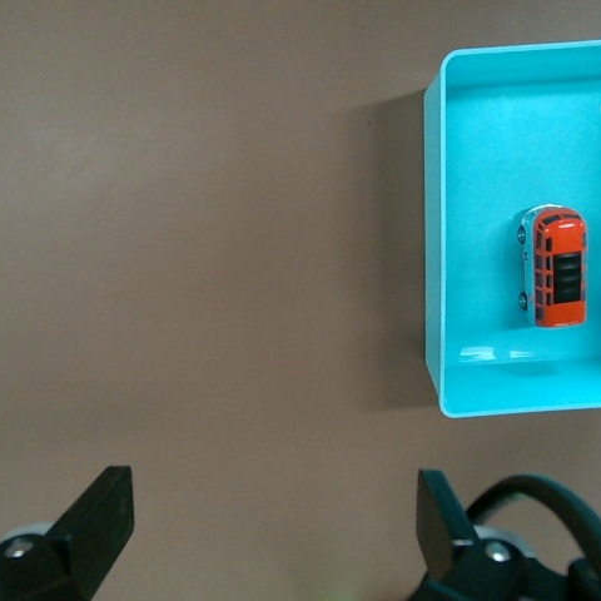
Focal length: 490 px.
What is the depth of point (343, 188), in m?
0.499
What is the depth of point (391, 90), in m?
0.476
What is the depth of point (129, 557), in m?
0.612
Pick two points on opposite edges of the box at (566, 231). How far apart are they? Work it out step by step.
True size ≈ 31.5 cm
Endpoints: (566, 44), (566, 410)
Size in the image = 410 - 44 = 366 px
